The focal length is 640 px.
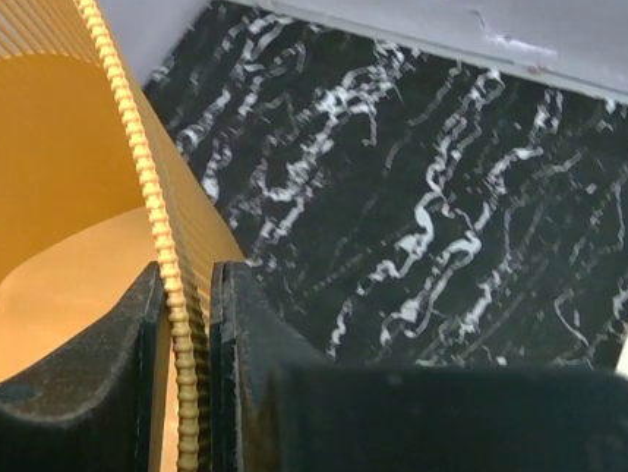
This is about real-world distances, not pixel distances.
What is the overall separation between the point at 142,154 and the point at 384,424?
0.108 meters

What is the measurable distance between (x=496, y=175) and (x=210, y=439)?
51.4 centimetres

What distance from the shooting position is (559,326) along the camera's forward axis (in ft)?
1.690

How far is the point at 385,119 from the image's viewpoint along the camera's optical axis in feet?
2.106

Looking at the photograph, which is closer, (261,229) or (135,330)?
(135,330)

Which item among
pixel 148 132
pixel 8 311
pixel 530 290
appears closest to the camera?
pixel 148 132

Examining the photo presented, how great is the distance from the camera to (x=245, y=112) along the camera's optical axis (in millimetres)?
694

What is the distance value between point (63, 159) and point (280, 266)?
1.087ft

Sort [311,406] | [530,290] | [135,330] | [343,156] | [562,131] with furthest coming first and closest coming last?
[343,156] → [562,131] → [530,290] → [135,330] → [311,406]

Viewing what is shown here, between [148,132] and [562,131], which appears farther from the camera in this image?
[562,131]

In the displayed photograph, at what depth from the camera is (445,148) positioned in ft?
2.000

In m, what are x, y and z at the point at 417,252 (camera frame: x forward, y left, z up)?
(0.570, -0.088, -0.014)

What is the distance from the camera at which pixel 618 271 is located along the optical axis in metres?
0.522

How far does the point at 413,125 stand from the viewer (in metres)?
0.629

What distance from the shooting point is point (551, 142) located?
585mm

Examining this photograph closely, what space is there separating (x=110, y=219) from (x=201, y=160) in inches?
14.65

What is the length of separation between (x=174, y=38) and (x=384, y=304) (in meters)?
0.447

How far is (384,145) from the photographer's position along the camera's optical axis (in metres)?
0.628

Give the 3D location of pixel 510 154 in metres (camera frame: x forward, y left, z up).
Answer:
(0.590, -0.172, 0.073)

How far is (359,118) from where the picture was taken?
0.651 meters

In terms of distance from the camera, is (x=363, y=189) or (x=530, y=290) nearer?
(x=530, y=290)

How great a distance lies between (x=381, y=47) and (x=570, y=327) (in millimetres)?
343

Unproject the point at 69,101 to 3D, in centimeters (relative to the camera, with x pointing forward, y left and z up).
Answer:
(26.1, 10.6, 5.8)
